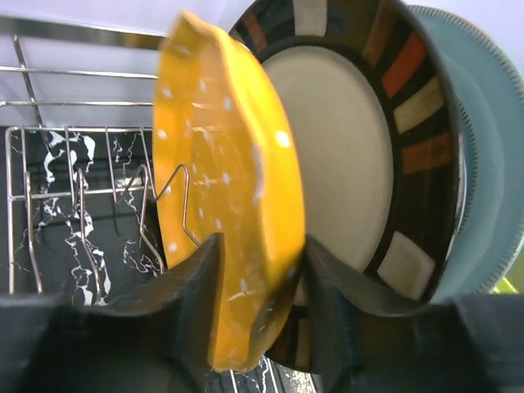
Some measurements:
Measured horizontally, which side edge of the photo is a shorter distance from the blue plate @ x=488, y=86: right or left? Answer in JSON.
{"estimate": "right"}

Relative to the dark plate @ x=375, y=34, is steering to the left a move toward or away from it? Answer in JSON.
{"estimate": "away from"}

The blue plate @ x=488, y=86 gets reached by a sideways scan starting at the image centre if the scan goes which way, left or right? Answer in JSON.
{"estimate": "right"}

